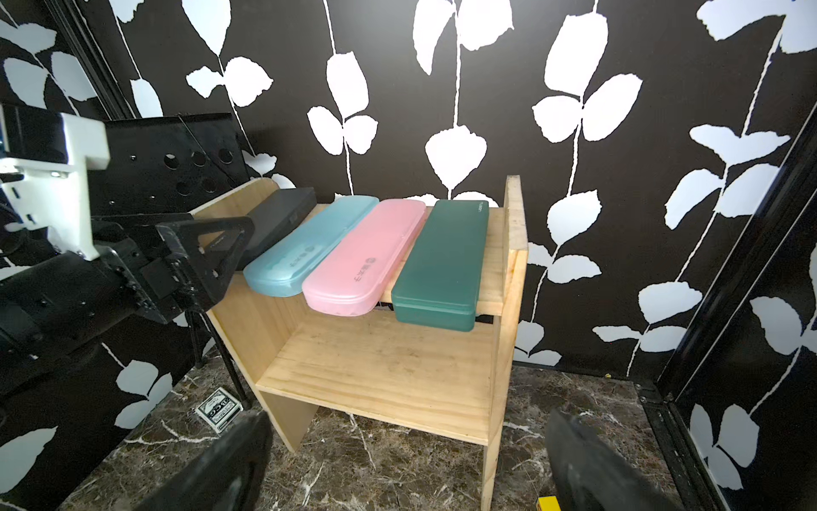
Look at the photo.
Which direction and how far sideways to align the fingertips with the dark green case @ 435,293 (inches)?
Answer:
right: 0.9 in
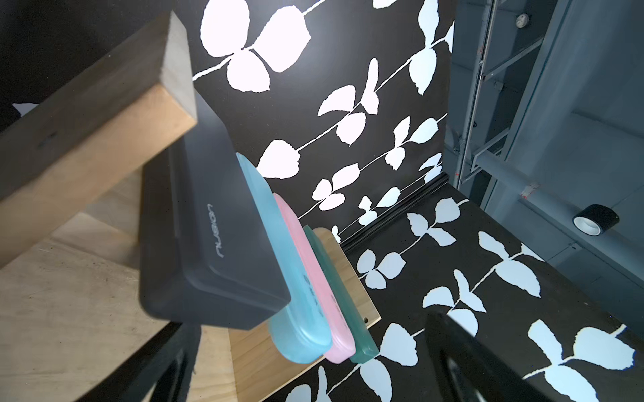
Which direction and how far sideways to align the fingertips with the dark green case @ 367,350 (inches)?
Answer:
right: 2.5 in
